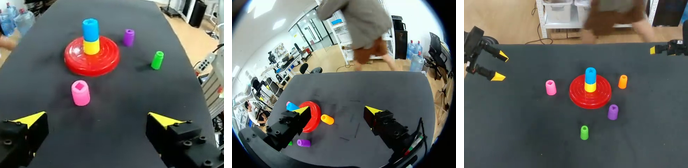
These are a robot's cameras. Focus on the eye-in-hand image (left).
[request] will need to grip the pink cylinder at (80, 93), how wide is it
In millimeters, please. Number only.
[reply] 39
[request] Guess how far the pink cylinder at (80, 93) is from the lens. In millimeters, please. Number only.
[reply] 289
